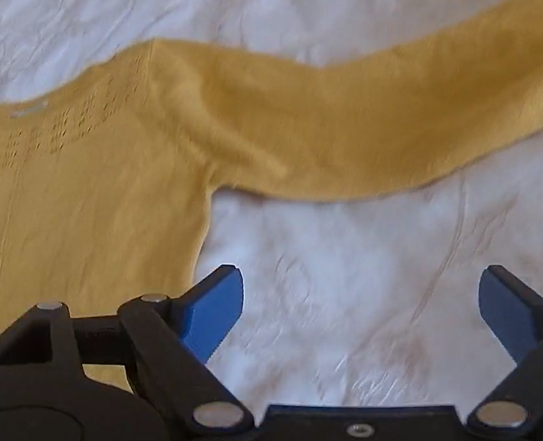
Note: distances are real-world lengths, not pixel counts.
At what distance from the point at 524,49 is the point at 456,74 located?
4.2 cm

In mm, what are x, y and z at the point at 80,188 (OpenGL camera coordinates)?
(-152, 22, -359)

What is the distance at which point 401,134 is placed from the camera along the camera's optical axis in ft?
0.869

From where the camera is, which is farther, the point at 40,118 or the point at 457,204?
the point at 40,118

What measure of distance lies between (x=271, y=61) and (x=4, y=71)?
34.9 cm

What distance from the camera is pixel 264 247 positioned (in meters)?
0.289

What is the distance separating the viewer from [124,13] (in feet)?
1.450

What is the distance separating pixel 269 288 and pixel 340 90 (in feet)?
0.426

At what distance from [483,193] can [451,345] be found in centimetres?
8.4

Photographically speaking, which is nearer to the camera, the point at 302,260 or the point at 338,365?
the point at 338,365

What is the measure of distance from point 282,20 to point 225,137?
0.125 m

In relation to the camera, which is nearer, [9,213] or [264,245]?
[264,245]

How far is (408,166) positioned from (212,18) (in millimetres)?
243

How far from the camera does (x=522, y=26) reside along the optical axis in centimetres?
22.4

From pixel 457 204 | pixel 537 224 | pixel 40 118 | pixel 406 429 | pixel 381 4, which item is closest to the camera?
pixel 406 429

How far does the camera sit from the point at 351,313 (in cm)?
25.4

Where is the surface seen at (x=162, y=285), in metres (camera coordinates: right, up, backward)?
(-0.070, -0.042, -0.300)

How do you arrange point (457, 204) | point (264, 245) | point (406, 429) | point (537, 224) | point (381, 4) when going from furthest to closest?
point (381, 4) → point (264, 245) → point (457, 204) → point (537, 224) → point (406, 429)

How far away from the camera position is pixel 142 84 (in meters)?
0.378

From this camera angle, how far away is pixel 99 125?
379 mm

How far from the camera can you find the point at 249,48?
1.205ft

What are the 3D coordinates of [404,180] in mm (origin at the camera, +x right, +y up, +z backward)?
(74, 22, -260)

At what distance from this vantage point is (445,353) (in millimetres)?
222
